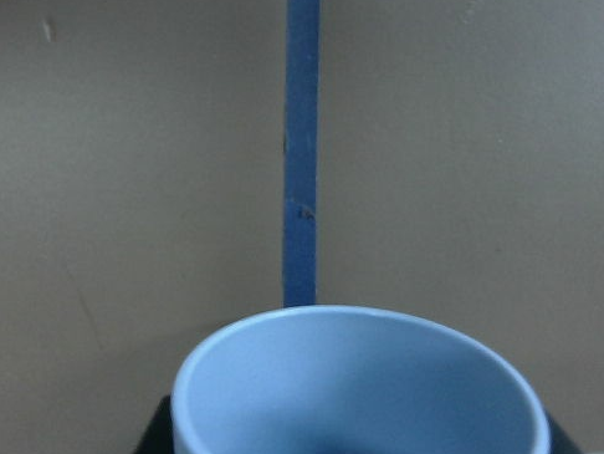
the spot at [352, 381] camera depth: 15.1 centimetres
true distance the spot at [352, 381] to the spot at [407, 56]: 10.0 centimetres
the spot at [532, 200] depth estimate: 18.9 centimetres
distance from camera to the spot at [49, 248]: 16.7 centimetres
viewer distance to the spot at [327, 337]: 15.6 centimetres
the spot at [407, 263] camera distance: 18.4 centimetres
